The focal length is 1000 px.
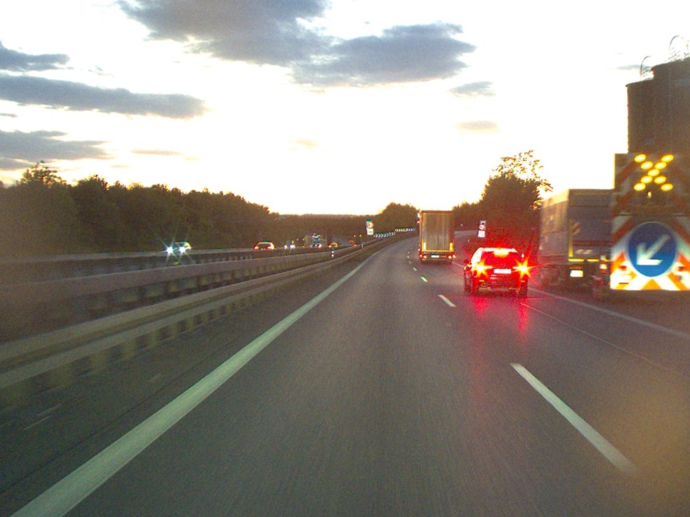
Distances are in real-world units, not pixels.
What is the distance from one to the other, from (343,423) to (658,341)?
9011 millimetres

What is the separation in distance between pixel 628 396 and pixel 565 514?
4.81 meters

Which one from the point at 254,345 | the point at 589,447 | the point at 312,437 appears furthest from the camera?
the point at 254,345

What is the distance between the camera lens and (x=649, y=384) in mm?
11126

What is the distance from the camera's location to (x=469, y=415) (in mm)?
9075

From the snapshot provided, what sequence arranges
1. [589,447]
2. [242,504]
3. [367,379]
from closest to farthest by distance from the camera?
[242,504], [589,447], [367,379]

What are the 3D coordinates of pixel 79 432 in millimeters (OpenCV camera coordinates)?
(-2168, 1360, 8326)

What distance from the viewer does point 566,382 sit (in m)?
11.2

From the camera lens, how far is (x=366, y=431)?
827cm

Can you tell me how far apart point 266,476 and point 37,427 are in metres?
2.72

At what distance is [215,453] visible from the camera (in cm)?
743

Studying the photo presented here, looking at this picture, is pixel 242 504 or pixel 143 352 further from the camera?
pixel 143 352

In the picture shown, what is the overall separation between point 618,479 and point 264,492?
233 centimetres

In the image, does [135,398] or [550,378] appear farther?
[550,378]

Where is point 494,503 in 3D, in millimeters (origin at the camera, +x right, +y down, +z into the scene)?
(887, 1385, 5892)

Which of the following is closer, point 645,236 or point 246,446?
point 246,446

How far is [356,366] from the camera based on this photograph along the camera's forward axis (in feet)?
41.4

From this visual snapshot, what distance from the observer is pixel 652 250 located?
26.9 meters

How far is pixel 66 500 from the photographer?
6.08 meters

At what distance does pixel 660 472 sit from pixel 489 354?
24.1 ft

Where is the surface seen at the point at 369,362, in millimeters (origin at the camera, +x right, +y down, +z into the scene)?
(327, 1292, 12992)

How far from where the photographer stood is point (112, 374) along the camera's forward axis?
458 inches

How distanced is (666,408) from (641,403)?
12.1 inches
